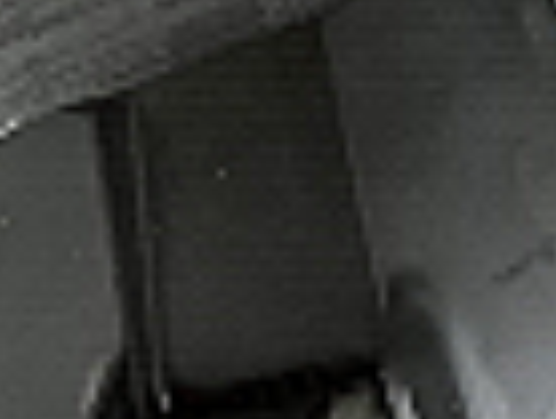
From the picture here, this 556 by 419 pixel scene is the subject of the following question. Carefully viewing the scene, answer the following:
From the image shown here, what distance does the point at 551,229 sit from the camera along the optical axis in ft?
1.234

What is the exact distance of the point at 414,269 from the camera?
0.411 m

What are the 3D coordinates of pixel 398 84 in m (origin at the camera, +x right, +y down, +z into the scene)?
(0.075, -0.077, 0.423)

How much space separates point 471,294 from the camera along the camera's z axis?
39.4 cm

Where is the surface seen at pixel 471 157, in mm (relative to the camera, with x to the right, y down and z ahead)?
(113, -30, 400)

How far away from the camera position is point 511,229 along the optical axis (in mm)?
386

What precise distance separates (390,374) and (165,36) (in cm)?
52.5

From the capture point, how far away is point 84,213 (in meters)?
0.521

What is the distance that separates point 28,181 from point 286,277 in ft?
0.693

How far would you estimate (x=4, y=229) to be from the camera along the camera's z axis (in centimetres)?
54.8

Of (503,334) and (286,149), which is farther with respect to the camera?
(286,149)

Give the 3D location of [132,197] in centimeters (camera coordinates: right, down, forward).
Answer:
(-10.4, -1.0, 53.1)

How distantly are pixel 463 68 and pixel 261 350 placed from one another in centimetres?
22.4

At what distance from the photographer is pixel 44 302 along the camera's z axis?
52.7 cm

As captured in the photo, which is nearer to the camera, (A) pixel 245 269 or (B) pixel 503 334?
(B) pixel 503 334

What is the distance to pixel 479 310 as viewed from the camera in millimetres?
391

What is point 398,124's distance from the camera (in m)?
0.421

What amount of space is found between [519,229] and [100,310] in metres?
0.290

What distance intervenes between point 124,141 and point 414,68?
23.4 cm

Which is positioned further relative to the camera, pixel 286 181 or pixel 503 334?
pixel 286 181

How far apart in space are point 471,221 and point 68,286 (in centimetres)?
28.9
